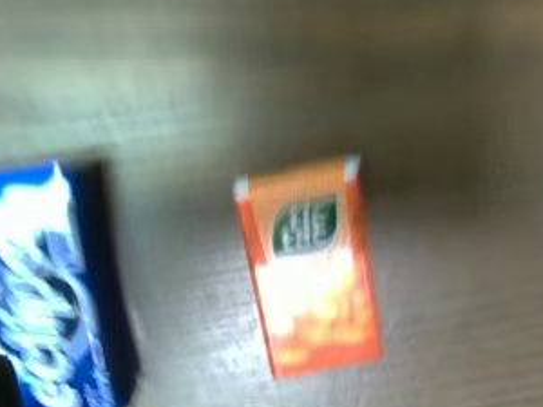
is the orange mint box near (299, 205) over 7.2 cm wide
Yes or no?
No
